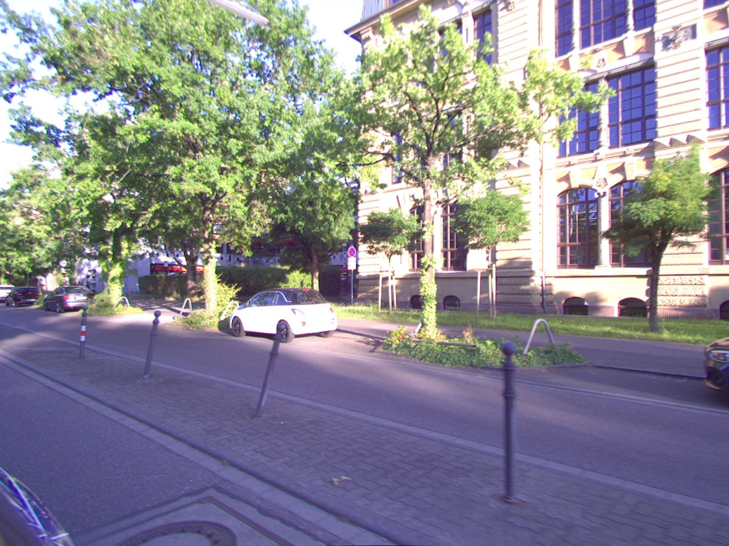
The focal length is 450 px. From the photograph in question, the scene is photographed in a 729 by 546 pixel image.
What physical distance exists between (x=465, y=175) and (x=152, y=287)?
38.7m

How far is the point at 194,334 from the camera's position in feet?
49.7

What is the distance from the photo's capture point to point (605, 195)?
18639mm

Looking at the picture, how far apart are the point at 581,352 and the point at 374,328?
25.7ft

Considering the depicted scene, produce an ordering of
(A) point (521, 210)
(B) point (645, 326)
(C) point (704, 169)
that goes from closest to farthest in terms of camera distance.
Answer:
(C) point (704, 169) < (B) point (645, 326) < (A) point (521, 210)

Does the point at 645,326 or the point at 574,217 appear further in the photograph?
the point at 574,217

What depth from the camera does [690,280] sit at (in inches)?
647

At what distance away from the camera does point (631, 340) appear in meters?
11.7

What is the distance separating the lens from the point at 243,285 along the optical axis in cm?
3221

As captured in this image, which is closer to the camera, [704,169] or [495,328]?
[704,169]

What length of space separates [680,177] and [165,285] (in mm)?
40539

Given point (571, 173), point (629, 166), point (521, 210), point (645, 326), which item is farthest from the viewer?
point (571, 173)

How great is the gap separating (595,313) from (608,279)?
149 cm

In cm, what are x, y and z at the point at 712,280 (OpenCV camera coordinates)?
(1270, 29, 1608)

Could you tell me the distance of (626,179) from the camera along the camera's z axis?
18.3 meters

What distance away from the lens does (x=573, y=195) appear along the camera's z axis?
20422mm

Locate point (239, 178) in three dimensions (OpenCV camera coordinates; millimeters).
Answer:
(-3532, -2609, 13076)

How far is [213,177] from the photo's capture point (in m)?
12.6

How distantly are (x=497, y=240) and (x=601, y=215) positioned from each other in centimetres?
966

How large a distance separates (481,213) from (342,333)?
6.10 meters

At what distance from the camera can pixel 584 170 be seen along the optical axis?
1939 cm

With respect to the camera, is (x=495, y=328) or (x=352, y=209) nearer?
(x=495, y=328)

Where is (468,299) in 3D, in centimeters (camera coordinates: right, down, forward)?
(505, 126, 2182)
